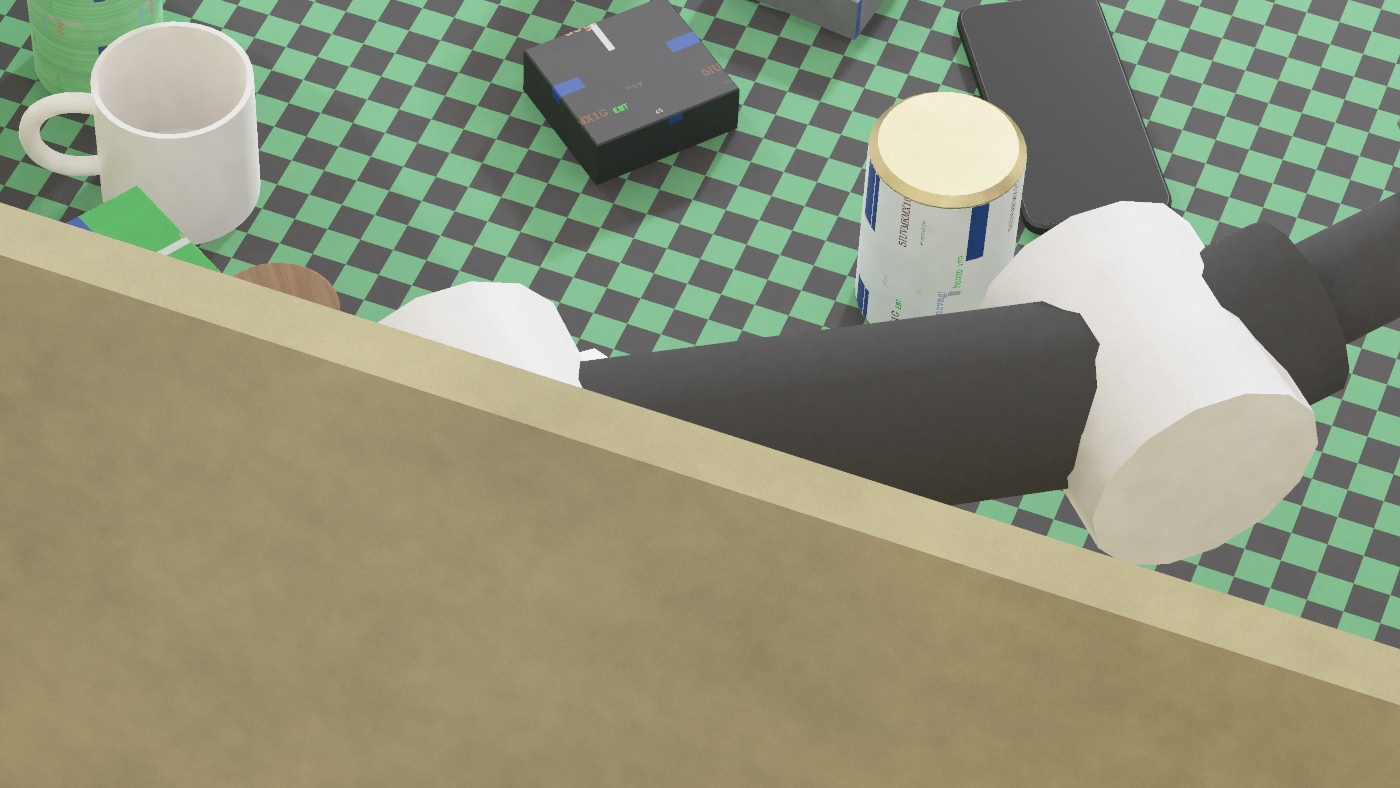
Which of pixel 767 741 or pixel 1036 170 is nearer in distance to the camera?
pixel 767 741

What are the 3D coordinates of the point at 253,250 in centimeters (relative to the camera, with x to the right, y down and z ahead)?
(-21.7, -7.0, 213.0)

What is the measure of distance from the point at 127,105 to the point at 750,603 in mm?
853

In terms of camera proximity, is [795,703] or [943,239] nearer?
[795,703]

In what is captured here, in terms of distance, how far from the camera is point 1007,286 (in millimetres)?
1701

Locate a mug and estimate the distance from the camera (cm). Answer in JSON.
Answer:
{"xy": [166, 126], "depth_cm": 217.2}

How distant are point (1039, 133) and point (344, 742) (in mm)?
772

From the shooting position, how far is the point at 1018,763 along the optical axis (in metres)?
1.382

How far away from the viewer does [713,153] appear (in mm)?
2182

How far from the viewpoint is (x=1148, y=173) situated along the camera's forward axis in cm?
217.2

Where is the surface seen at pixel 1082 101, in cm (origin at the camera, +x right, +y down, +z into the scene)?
(19.2, -14.7, 220.3)

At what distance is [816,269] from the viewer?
2135 mm

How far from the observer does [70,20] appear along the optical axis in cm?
213.4

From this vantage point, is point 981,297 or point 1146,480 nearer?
point 1146,480

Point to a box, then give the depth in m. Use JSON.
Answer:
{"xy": [630, 90], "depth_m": 2.167}

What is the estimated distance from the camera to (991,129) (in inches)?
80.62

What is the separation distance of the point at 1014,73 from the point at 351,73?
33.5cm

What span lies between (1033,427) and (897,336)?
2.43 inches

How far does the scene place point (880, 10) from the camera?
2251mm
